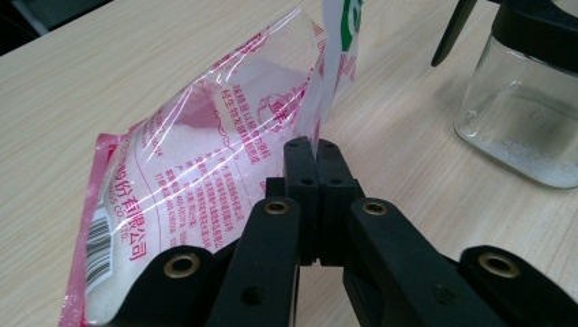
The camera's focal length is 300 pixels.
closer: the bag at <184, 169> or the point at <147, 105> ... The bag at <184, 169>.
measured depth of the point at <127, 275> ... 6.4 inches.
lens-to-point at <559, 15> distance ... 4.5 inches.
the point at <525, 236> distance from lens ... 5.8 inches.
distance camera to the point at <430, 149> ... 7.3 inches.
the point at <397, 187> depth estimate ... 6.8 inches.
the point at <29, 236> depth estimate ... 7.5 inches.
